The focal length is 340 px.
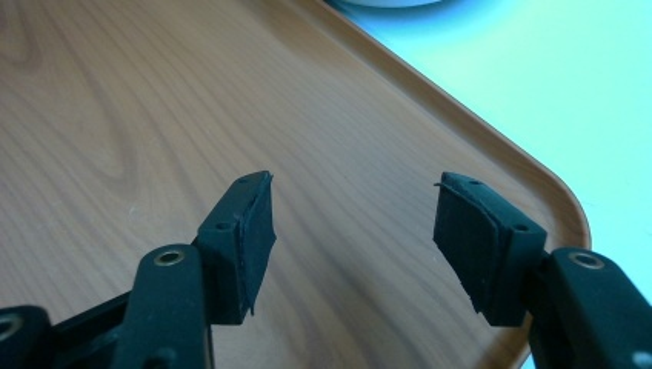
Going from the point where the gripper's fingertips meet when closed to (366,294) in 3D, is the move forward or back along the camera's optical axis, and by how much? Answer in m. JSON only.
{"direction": "forward", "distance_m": 0.027}

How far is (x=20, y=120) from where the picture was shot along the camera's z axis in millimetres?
168

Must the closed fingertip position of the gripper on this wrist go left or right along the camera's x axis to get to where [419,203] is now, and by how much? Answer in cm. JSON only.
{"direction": "right", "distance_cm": 3.5}

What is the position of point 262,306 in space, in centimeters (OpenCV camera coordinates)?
(-2.6, 5.0, 13.7)

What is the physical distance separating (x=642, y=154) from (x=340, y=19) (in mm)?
174

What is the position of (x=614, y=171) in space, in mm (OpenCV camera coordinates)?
(145, -6, 167)

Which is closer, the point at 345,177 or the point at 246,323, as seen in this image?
the point at 246,323

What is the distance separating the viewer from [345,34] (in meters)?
0.189

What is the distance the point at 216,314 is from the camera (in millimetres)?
75

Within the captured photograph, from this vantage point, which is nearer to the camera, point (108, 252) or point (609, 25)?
point (108, 252)

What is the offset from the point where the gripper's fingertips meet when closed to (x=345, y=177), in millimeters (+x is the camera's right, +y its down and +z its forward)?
(1, -10, 48)

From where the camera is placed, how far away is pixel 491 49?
195 millimetres

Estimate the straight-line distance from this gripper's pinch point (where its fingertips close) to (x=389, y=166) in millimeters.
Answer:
57

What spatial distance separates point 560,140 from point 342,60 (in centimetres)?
12.3

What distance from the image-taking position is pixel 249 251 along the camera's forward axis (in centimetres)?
8.0

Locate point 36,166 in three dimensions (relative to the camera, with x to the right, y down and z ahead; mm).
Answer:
(-139, -8, 159)

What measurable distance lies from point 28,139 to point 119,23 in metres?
0.083

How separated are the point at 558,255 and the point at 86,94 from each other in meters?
0.214

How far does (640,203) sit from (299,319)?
0.561 feet

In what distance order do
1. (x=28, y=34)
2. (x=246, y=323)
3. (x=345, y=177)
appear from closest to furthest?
(x=246, y=323), (x=345, y=177), (x=28, y=34)

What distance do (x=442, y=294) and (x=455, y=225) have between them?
62 mm

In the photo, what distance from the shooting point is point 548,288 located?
6.6cm

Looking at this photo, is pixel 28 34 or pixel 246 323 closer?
pixel 246 323

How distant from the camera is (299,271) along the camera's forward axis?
0.468ft

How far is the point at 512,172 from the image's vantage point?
0.158m

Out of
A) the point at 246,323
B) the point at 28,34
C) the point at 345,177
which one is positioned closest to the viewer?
the point at 246,323

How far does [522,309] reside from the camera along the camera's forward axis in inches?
2.97
